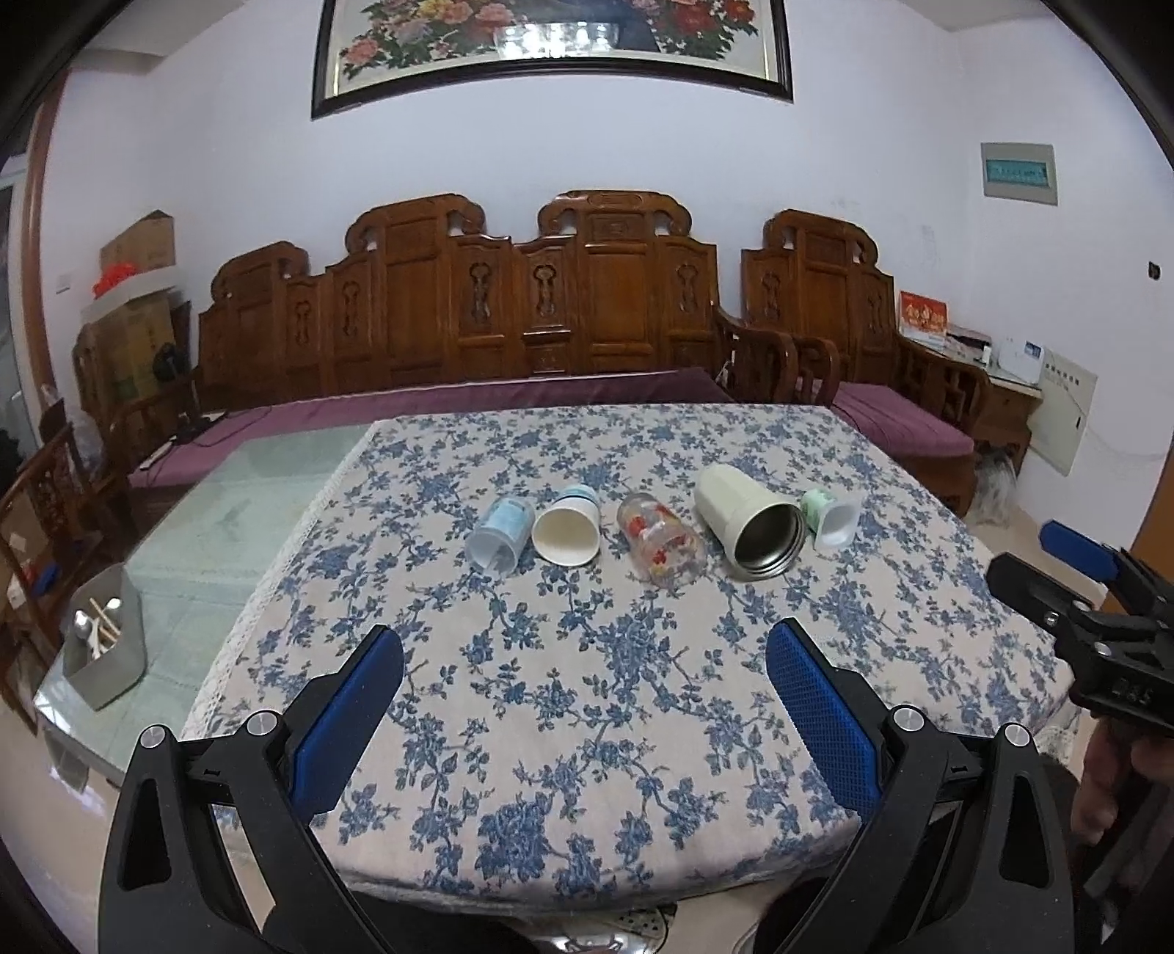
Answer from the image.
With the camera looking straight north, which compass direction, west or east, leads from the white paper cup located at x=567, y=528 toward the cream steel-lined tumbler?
east
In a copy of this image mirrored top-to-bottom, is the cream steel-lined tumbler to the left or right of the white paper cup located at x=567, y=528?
right
